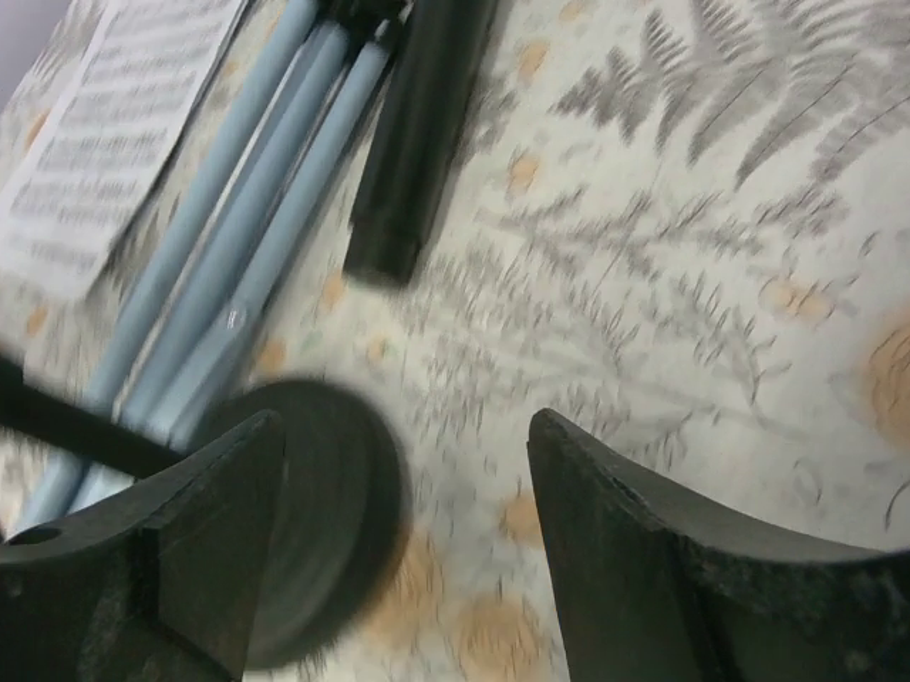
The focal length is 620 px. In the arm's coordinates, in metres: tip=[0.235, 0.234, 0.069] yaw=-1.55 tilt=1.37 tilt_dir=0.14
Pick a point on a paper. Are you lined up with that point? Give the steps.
Paper: pixel (44, 235)
Spot straight below the gripper: (508, 482)
Gap right in the image ≈ -0.334 m
Gap up in the image ≈ 0.219 m
Image right, in the arm's axes = (cos(yaw), sin(yaw)) = (cos(-1.55), sin(-1.55)) = (0.021, -1.000)
Image up, in the arm's axes = (-sin(yaw), cos(yaw)) = (1.000, 0.021)
Move = gap right * image right + gap up * image up = -0.334 * (0.021, -1.000) + 0.219 * (1.000, 0.021) = (0.212, 0.339) m
New position = tip + move = (0.235, 0.234) + (0.212, 0.339) = (0.447, 0.573) m
Distance to move = sqrt(0.212^2 + 0.339^2) = 0.400 m
Lined up (within 0.02 m)? 0.400 >= 0.02, so no
